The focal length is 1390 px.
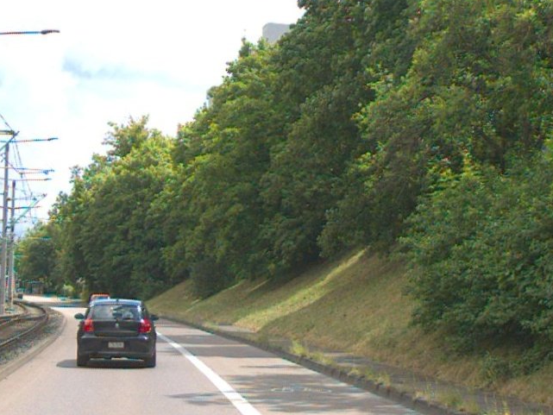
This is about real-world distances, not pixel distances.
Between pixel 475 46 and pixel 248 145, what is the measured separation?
5089 cm

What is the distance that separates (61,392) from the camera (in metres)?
21.5

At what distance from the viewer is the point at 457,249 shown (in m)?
24.5

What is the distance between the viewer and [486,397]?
1947 cm

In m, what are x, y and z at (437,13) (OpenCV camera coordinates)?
(3.14, -3.60, 27.70)

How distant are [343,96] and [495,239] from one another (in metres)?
27.6

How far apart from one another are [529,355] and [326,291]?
37.5 m

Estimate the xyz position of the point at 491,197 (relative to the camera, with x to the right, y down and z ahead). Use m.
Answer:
(3.78, -0.17, 24.89)

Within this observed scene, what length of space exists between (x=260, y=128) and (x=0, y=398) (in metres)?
59.7

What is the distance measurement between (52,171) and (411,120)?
24700mm

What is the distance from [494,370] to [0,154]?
111 feet

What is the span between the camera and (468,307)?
77.1 feet

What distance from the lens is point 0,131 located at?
2050 inches

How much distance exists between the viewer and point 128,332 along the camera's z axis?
94.4ft

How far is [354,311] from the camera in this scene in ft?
139

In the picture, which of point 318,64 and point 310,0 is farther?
point 310,0

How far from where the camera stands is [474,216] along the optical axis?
24.1 m

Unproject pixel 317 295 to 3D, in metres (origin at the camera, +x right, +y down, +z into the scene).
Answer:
(1.74, 3.52, 58.71)

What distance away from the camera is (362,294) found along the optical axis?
47.2 m
